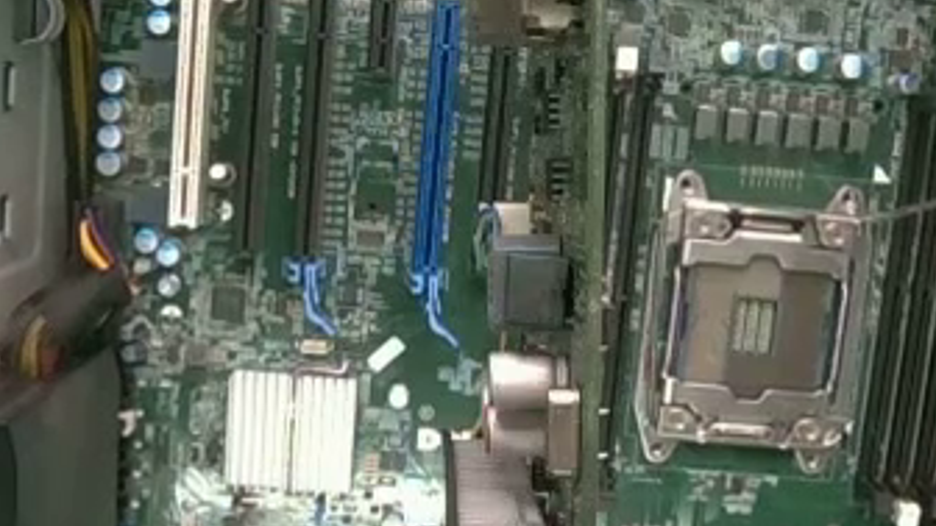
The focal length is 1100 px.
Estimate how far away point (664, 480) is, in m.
0.389
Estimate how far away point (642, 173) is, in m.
0.373
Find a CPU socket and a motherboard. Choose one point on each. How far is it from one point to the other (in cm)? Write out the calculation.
CPU socket: at (756, 288), depth: about 37.8 cm
Motherboard: at (355, 187), depth: about 37.4 cm
Gap in the image plane: about 14.2 cm
Depth gap = 37.8 - 37.4 = 0.4 cm
Distance = sqrt(gap in the image plane^2 + depth gap^2) = sqrt(14.2^2 + 0.4^2) = 14.2 cm
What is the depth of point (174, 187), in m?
0.360
